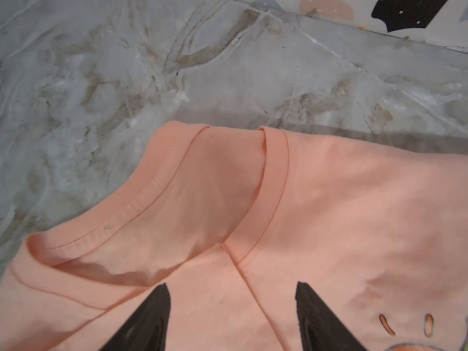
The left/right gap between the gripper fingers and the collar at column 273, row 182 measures 3.0 centimetres to the right.
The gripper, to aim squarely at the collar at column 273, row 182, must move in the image up.
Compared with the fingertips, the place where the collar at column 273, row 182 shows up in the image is higher.
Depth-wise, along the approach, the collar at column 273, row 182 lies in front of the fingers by 6.6 centimetres.
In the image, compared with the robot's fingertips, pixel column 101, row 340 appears lower.
